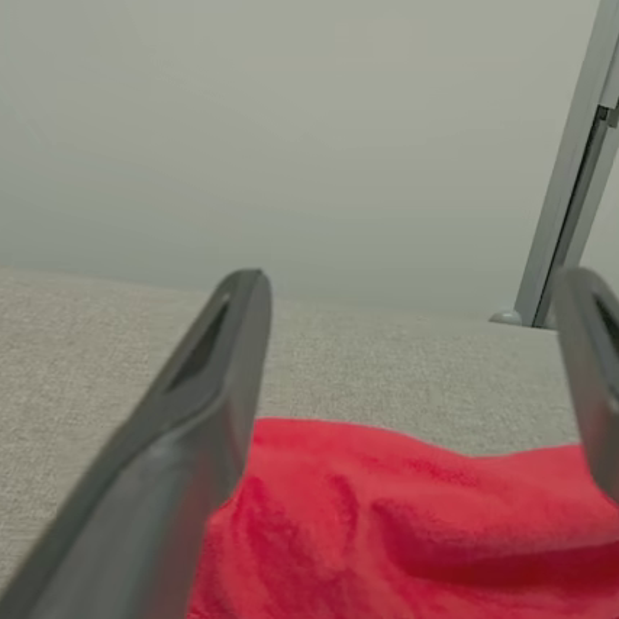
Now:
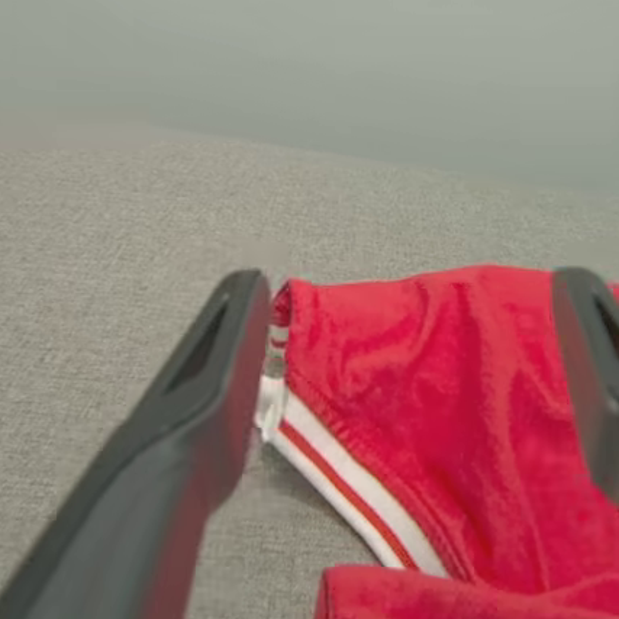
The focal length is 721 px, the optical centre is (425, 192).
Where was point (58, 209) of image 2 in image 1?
out of view
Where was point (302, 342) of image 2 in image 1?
hidden
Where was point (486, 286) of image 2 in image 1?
[284, 442]
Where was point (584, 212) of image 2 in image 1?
[436, 344]
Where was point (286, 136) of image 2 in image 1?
[166, 268]
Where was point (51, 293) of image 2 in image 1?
out of view
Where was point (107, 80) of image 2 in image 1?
out of view
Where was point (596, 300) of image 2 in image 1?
on the gripper
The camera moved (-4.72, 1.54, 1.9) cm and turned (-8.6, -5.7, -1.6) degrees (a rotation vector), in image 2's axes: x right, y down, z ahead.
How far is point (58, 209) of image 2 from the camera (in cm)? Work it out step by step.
In image 1: out of view, so can't triangulate
Depth ≈ 34.1 cm
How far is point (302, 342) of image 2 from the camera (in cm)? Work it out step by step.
In image 1: hidden, so can't triangulate
Depth ≈ 22.5 cm
